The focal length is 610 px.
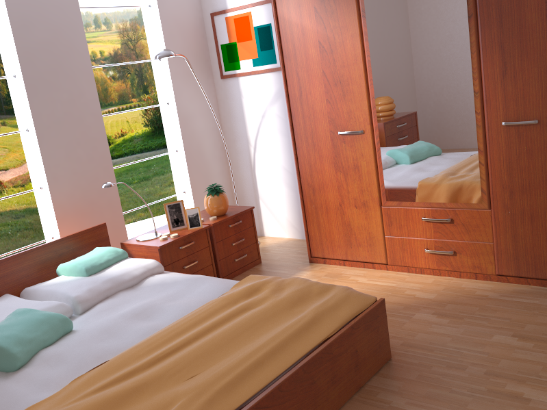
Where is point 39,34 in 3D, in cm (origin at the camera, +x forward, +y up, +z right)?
(378, 106, -146)

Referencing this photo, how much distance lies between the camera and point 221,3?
472cm

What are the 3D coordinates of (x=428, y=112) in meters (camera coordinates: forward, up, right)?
(3.42, 0.52, 0.88)

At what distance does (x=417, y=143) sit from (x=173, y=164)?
2.12 metres

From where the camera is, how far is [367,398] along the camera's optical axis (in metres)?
2.50

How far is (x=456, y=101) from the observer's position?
3311 millimetres

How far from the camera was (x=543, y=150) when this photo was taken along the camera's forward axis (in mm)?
3105

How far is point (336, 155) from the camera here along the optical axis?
3890 mm

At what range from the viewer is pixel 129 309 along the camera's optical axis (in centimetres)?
300

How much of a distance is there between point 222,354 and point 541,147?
1.95 metres

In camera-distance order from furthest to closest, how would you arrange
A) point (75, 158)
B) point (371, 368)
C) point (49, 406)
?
point (75, 158), point (371, 368), point (49, 406)

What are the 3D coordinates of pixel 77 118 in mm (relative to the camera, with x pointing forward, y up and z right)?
(4005, 569, -1291)

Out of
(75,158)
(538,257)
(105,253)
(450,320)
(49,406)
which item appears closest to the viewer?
(49,406)

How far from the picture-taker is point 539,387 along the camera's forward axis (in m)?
2.39

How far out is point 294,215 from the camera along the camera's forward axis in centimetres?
484

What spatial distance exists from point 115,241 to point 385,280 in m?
1.88

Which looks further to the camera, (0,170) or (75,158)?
(0,170)

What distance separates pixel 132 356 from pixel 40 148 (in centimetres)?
191

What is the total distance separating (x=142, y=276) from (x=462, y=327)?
173 centimetres

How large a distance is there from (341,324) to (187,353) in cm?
64

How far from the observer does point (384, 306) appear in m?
2.72

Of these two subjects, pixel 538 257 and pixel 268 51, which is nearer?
pixel 538 257

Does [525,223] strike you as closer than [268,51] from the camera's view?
Yes
